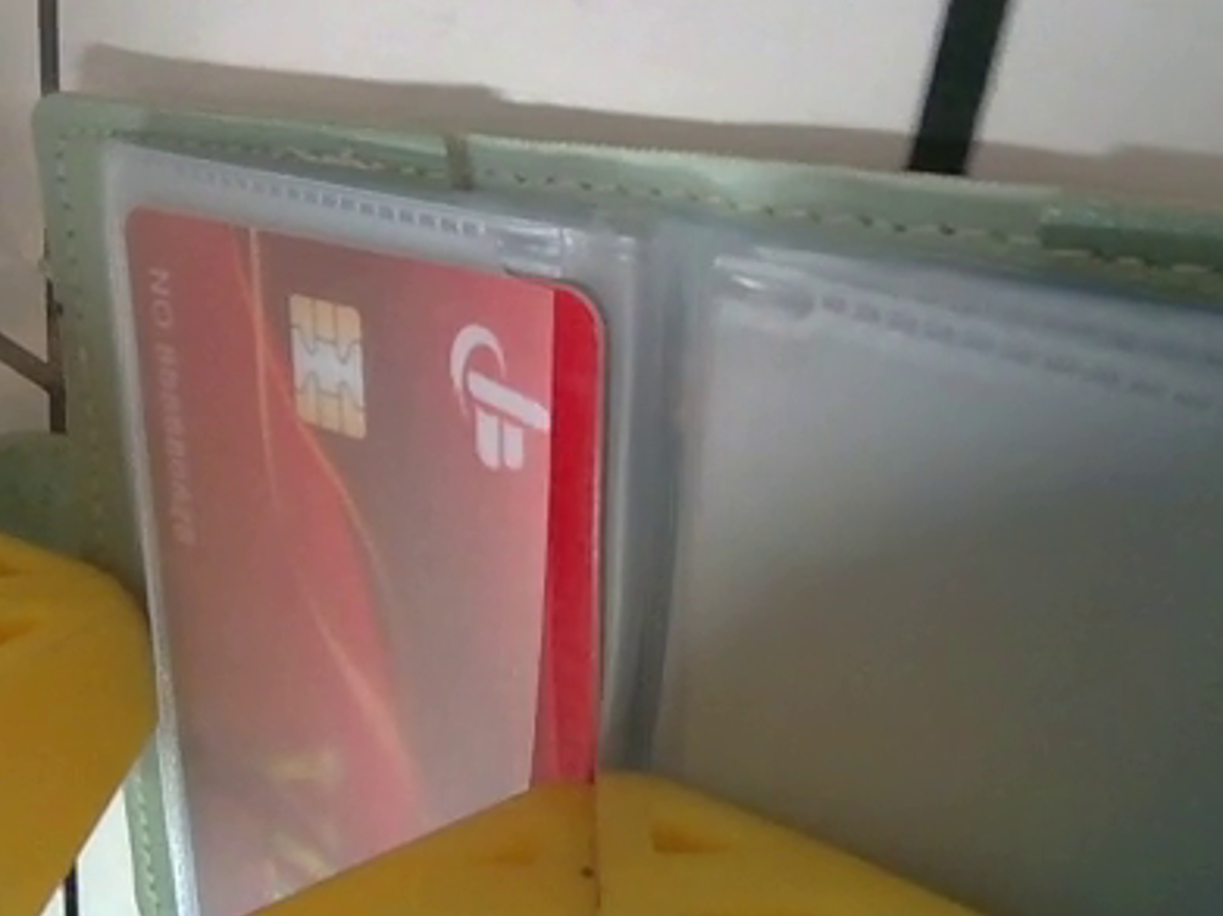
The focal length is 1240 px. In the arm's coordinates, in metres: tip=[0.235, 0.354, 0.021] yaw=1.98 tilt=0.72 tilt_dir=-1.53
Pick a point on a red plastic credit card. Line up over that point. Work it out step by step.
Red plastic credit card: at (370, 570)
Where the gripper would land: (652, 808)
Gap right in the image ≈ -0.029 m
Gap up in the image ≈ 0.015 m
Image right, in the arm's axes = (cos(yaw), sin(yaw)) = (cos(1.98), sin(1.98)) = (-0.398, 0.917)
Image up, in the arm's axes = (-sin(yaw), cos(yaw)) = (-0.917, -0.398)
Move = gap right · image right + gap up · image up = -0.029 · (-0.398, 0.917) + 0.015 · (-0.917, -0.398) = (-0.002, -0.033) m
Target = tip + move = (0.235, 0.354) + (-0.002, -0.033) = (0.233, 0.321) m
Length of the move = √((-0.002)² + (-0.033)²) = 0.033 m
Lined up before moving (within 0.02 m)? 0.033 ≥ 0.02, so no
